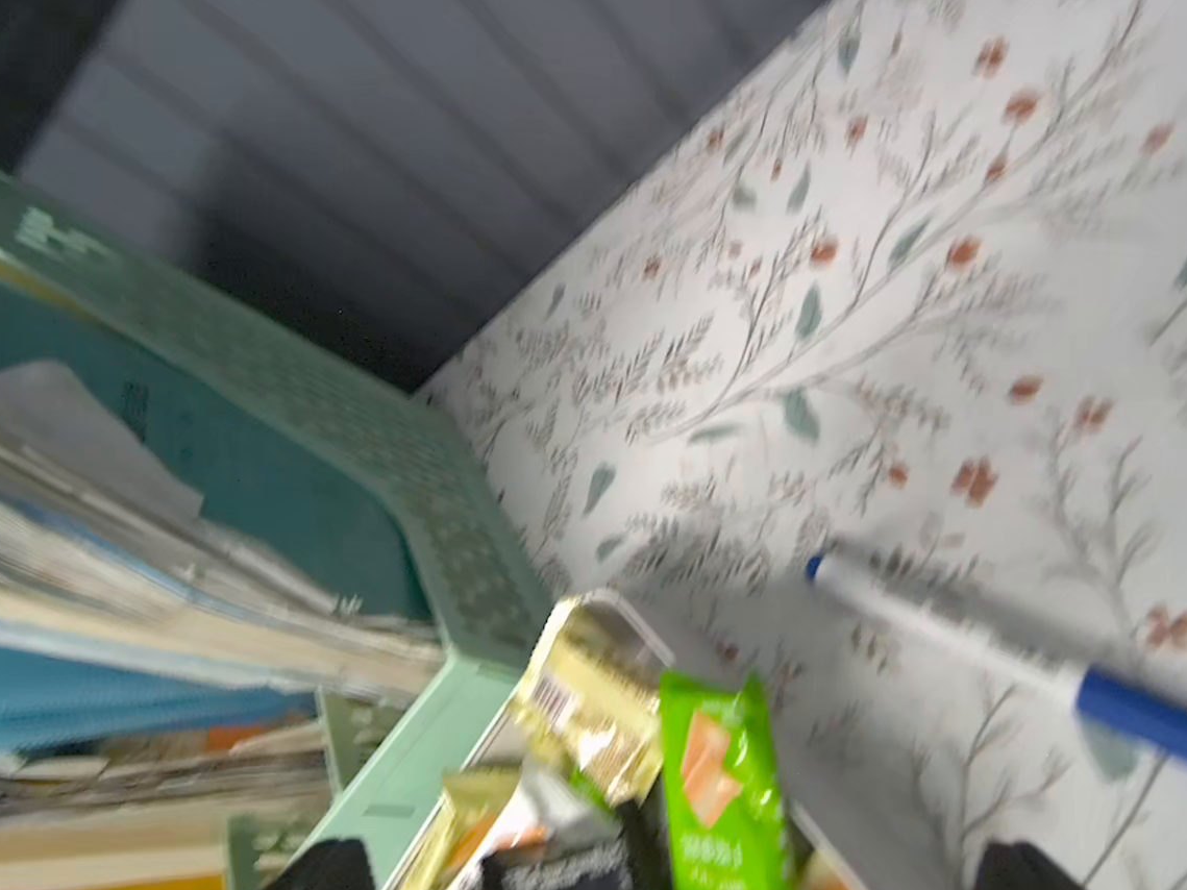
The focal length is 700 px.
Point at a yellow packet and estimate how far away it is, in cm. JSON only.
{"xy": [588, 701], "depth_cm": 27.2}
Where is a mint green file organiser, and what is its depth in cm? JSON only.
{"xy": [32, 245], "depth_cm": 30.4}
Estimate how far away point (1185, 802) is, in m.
0.205
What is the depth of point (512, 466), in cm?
47.2
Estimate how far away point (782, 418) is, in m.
0.346
